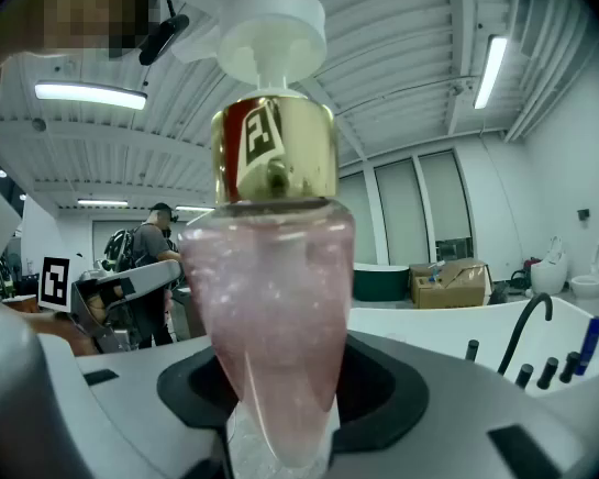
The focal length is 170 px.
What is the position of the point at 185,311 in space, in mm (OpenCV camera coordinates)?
(-1009, 632, 1203)

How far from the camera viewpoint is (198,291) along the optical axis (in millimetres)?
65

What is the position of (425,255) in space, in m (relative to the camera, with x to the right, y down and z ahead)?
(2.556, 0.295, 2.907)

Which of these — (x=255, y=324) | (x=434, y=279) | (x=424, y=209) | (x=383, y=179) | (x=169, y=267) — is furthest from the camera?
(x=383, y=179)

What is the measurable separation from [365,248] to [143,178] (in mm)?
5410

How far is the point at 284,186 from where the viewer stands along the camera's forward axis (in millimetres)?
66

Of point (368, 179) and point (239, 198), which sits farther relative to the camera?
point (368, 179)

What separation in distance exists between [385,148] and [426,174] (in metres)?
1.001

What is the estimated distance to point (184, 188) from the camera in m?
3.909

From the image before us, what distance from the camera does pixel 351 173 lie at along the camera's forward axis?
12.225 feet

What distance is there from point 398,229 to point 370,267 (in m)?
1.049

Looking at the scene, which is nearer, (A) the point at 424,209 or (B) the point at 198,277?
(B) the point at 198,277

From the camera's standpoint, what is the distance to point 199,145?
95.36 inches

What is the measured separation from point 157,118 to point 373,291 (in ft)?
14.180

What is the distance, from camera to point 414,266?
253.5cm

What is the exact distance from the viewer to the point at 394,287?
2561 millimetres

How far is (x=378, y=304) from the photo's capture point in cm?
253.8
